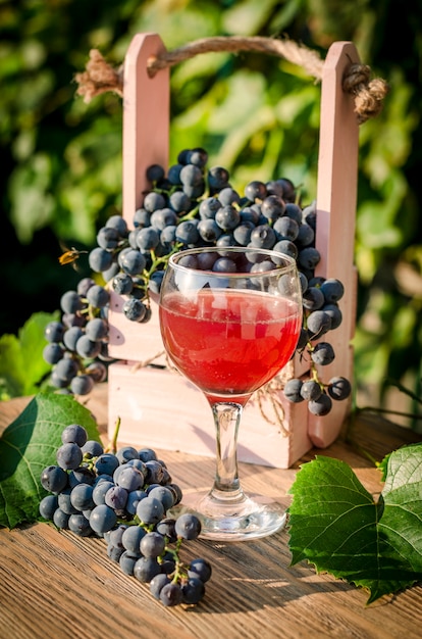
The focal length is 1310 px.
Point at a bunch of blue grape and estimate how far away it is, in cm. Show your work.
Position in the image: (197, 225)
Opposite edges: (62, 298), (316, 249)
Size in the image = √((316 − 62)² + (298 − 249)²) = 259 px
Physical size ≈ 20.4 cm
Distance from the camera = focal length × physical size / size in the image = 1310 × 20.4 / 259 = 103.2 cm
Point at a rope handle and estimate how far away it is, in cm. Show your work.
Position in the image: (233, 45)
Opposite edges: (87, 63), (386, 85)
Size in the image = √((386 − 87)² + (85 − 63)²) = 300 px
Physical size ≈ 25.2 cm
Distance from the camera = focal length × physical size / size in the image = 1310 × 25.2 / 300 = 110.0 cm
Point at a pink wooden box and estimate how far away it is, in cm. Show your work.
Position in the image: (136, 343)
Opposite edges: (212, 453), (334, 43)
Size in the image = √((334 − 212)² + (453 − 43)²) = 428 px
Physical size ≈ 35.0 cm
Distance from the camera = focal length × physical size / size in the image = 1310 × 35.0 / 428 = 107.1 cm
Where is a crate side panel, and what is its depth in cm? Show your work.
Position in the image: (192, 418)
Opposite edges: (110, 395), (306, 450)
Size in the image = √((306 − 110)² + (450 − 395)²) = 204 px
Physical size ≈ 16.6 cm
Distance from the camera = focal length × physical size / size in the image = 1310 × 16.6 / 204 = 106.6 cm
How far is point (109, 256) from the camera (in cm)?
105.0
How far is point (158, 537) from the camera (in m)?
0.849
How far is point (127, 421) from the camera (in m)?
1.087
